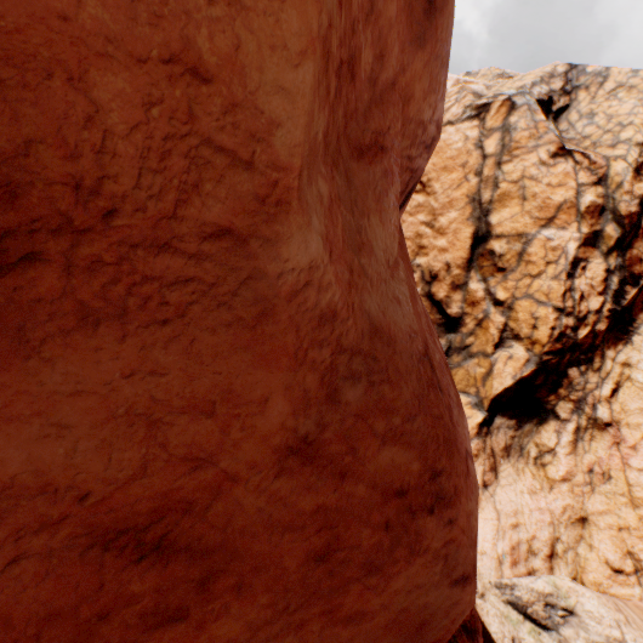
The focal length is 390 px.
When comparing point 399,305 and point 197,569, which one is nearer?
point 197,569

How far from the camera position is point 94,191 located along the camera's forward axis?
1088mm

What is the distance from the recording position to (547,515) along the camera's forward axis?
1576 cm

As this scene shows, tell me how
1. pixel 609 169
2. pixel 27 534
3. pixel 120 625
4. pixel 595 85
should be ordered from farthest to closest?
pixel 595 85, pixel 609 169, pixel 120 625, pixel 27 534

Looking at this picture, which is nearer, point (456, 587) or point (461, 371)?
point (456, 587)

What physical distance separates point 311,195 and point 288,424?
1.02 meters

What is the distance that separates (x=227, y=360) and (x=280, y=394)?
320 mm

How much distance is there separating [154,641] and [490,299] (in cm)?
1911

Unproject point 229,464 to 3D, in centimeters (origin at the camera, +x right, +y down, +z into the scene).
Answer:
(-38, 61, 164)

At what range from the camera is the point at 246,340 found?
5.03ft

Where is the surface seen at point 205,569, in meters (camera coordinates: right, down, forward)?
(-0.50, 1.07, 1.66)

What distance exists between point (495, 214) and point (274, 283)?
19.5 m

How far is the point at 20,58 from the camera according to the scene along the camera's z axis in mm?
922

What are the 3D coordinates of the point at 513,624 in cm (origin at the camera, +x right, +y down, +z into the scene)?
(664, 1045, 1264)

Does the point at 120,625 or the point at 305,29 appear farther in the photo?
the point at 120,625

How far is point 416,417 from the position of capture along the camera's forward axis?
8.38ft

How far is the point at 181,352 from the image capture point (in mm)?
1398

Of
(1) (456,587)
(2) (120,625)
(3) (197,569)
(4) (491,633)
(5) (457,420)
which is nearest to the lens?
(2) (120,625)

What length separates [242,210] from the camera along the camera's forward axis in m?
1.37

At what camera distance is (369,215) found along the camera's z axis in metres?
2.48

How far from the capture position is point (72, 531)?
130 centimetres

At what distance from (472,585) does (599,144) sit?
21.1m

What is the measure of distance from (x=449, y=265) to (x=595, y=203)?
22.2ft
